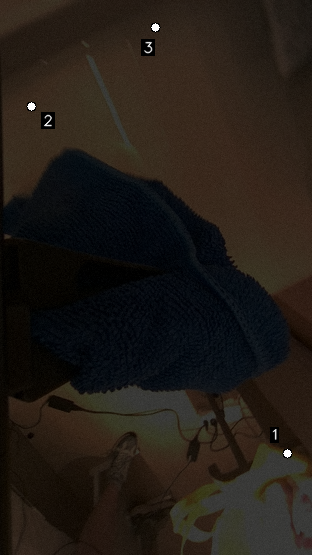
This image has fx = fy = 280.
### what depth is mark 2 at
29.9 cm.

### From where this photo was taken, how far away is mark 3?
29.6 cm.

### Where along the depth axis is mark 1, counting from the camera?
53.5 cm.

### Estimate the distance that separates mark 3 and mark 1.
70.1 cm.

